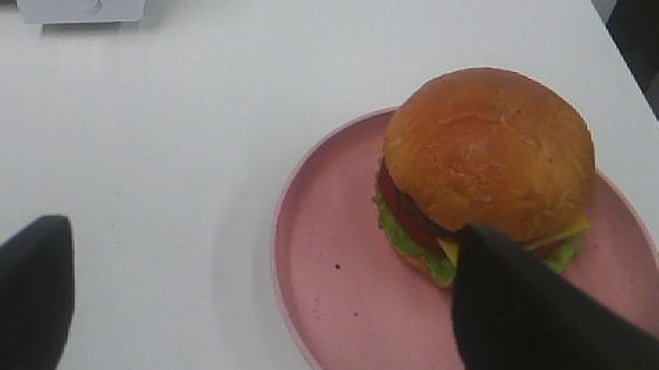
Q: Please estimate how far the burger at (486,172) lies ahead of the gripper tips along its pointing axis.
(A) 18.6 cm (B) 10.4 cm
A: A
Q: Fingertips to the pink plate at (337,278), what's the distance?
(A) 48.5 cm (B) 26.7 cm (C) 88.1 cm (D) 160.0 cm
A: B
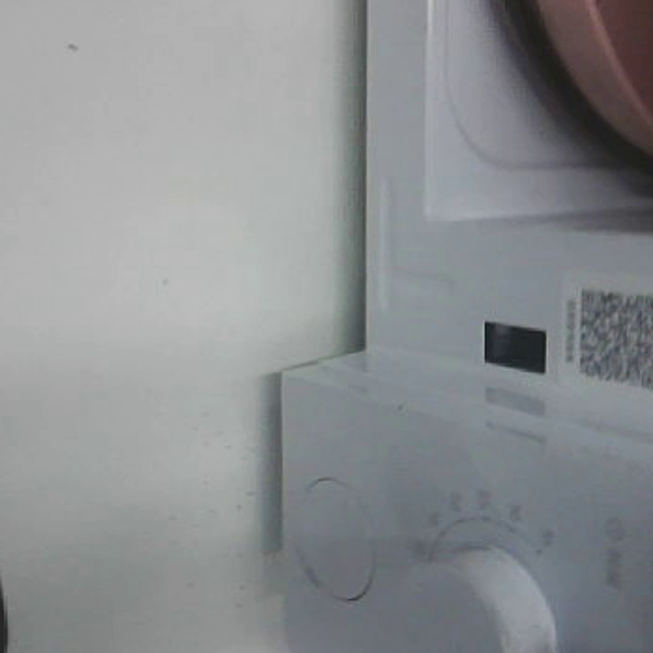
Q: Please estimate how far the dial lies ahead of the gripper tips along its pointing axis.
(A) 6.7 cm (B) 10.1 cm
A: A
Q: Fingertips to the round button, what's the distance?
(A) 13.3 cm (B) 5.4 cm (C) 21.0 cm (D) 8.4 cm
A: A
